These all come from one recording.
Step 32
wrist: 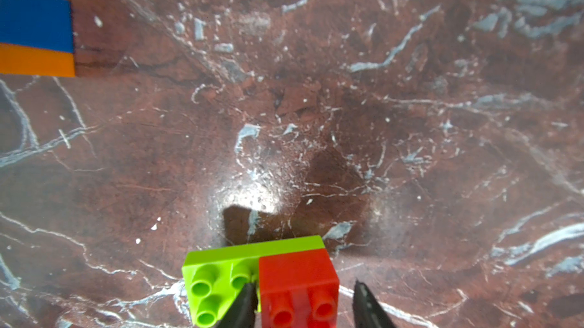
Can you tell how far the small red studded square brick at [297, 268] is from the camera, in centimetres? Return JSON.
{"result_cm": 9.2}
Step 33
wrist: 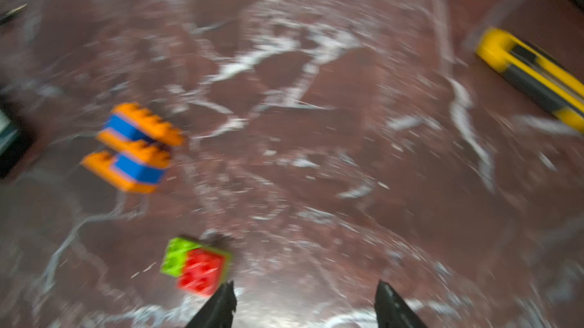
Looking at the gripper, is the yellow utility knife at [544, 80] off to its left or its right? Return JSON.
{"result": "right"}
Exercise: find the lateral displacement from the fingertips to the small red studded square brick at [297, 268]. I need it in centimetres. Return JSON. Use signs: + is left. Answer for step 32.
{"left_cm": 0.3}
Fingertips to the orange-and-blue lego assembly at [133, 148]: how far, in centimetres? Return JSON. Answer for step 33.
{"result_cm": 23.4}
